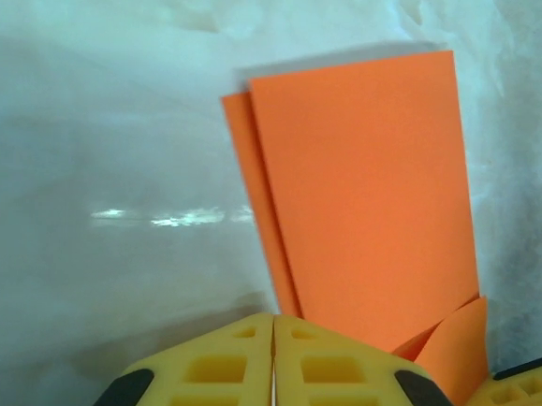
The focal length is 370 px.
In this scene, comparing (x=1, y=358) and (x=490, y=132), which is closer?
(x=1, y=358)

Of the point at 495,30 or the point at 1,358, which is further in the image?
the point at 495,30

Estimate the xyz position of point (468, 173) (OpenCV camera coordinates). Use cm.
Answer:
(8.3, -1.2, 15.3)

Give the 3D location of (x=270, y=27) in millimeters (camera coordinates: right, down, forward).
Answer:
(0, -45, 94)

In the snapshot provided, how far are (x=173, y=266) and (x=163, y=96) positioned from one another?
1.44 inches

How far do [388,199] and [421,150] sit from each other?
0.086ft

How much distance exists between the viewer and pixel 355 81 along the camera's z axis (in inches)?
4.40

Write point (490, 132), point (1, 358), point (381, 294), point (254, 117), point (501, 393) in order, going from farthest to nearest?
point (490, 132) > point (501, 393) > point (381, 294) > point (254, 117) > point (1, 358)

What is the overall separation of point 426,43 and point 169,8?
9.8 centimetres

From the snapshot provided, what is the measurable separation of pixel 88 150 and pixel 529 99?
21.1cm

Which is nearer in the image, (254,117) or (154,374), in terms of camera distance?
(154,374)

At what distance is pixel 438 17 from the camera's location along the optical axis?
0.138 metres

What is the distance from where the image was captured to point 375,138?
0.116 m

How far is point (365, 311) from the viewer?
115 millimetres

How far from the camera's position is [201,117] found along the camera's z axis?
8.4 cm

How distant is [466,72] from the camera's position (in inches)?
5.96

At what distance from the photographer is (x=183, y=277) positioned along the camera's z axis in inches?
3.22

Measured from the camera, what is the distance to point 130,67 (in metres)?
0.075

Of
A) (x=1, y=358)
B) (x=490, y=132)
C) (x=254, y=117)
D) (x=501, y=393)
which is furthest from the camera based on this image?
(x=490, y=132)

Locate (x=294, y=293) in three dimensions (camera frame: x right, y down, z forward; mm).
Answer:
(6, 24, 100)

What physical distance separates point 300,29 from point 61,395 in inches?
3.98

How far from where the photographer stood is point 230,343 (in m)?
0.074

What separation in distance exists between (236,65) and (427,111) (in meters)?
0.080
